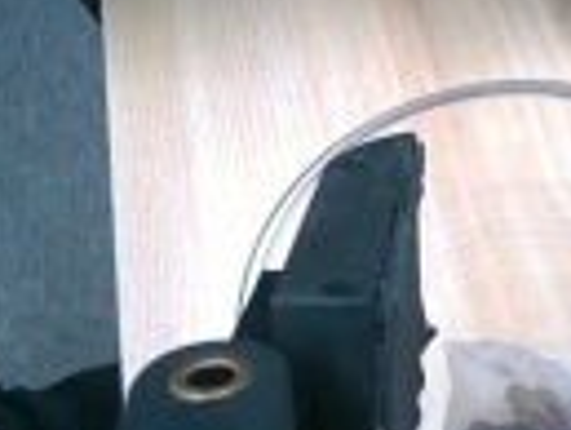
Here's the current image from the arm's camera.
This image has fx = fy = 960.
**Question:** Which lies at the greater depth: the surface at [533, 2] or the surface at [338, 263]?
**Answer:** the surface at [533, 2]

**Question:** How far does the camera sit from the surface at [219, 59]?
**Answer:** 292 millimeters

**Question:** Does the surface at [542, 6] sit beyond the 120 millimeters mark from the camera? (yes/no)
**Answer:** yes

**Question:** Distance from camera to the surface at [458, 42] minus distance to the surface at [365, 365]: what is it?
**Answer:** 197 millimeters

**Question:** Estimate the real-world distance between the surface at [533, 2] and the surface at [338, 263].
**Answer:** 215 millimeters

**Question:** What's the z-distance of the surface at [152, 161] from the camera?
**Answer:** 276 millimeters

